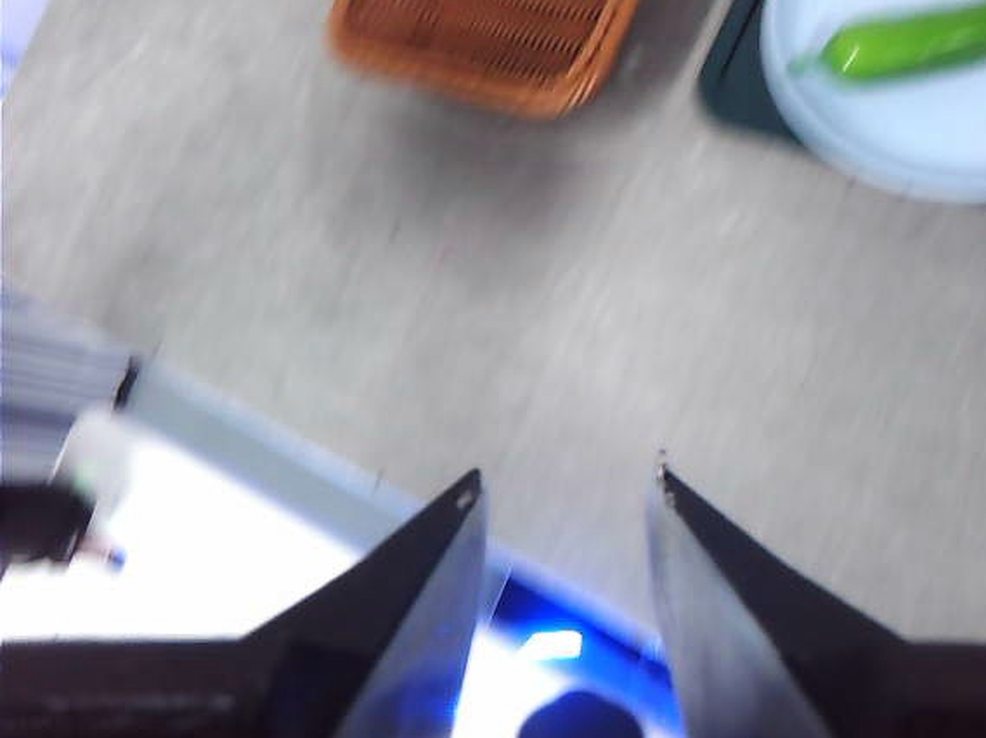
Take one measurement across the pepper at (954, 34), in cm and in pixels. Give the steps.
Physical size: about 2.5 cm
Edges: (948, 9), (962, 63)
Size in pixels = sqrt((962 - 948)^2 + (63 - 9)^2) = 56 px
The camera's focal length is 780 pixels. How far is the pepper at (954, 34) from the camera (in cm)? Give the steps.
Distance from the camera = focal length * physical size / size in pixels = 780 * 2.5 / 56 = 34.8 cm
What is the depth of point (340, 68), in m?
0.549
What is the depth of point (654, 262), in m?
0.421
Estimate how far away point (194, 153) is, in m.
0.593
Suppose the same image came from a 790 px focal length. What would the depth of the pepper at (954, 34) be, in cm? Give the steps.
Distance from the camera = focal length * physical size / size in pixels = 790 * 2.5 / 56 = 35.3 cm
